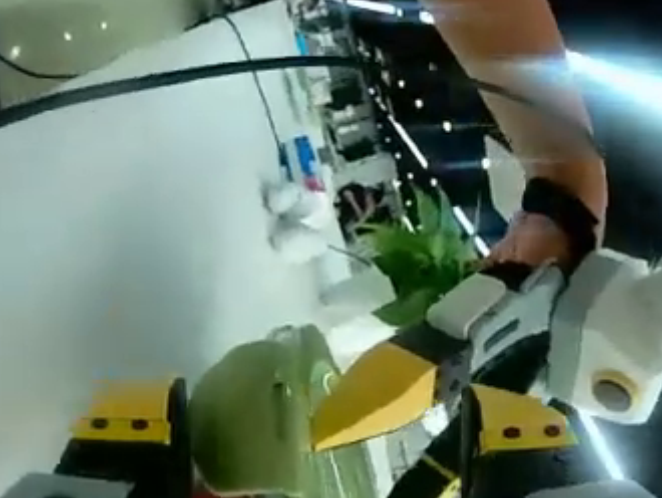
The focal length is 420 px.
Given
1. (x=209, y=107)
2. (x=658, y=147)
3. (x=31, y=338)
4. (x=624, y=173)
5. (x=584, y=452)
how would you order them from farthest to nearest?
(x=624, y=173)
(x=658, y=147)
(x=209, y=107)
(x=31, y=338)
(x=584, y=452)

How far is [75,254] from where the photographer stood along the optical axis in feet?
0.453

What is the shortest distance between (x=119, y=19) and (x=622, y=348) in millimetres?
2030

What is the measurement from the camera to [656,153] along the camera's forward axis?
2128mm

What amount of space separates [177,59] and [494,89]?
23.6cm

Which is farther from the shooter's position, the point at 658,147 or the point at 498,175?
the point at 498,175

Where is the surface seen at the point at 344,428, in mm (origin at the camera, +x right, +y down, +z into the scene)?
(4, 56, 124)

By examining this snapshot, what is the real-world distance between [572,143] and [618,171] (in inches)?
123.25

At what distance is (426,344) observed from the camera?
14.6 centimetres

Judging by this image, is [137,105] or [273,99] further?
[273,99]

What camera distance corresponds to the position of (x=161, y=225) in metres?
0.221

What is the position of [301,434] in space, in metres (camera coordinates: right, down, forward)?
(-0.008, 0.050, 0.106)

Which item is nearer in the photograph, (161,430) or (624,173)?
(161,430)

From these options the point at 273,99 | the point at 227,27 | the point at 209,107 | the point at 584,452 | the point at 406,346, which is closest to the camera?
the point at 584,452

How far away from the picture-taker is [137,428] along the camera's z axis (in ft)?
0.265

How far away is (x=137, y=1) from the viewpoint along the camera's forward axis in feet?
5.597

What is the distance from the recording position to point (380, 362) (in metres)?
0.141

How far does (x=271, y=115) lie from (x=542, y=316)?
0.647 meters

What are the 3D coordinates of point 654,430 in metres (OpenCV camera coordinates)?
(2.597, 1.619, 2.499)

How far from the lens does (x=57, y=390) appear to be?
0.109m

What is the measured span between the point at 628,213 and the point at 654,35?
138.5 centimetres

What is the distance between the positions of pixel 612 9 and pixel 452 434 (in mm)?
2924

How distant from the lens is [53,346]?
0.114m
